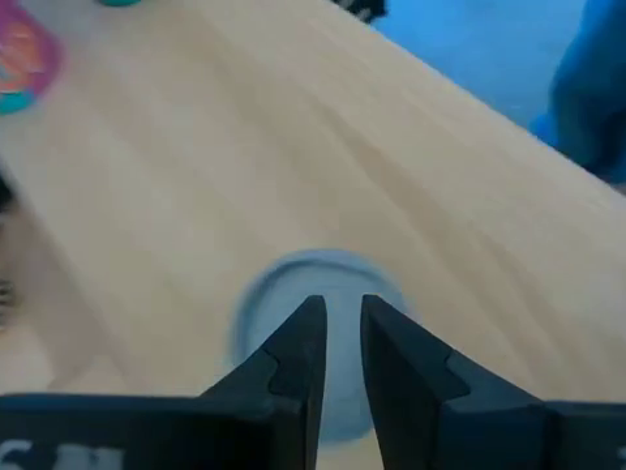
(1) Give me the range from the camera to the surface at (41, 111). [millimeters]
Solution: 249 millimeters from the camera.
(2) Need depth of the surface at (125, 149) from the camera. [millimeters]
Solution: Looks like 228 millimeters.
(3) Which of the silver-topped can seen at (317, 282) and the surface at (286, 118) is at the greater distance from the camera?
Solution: I think the surface at (286, 118).
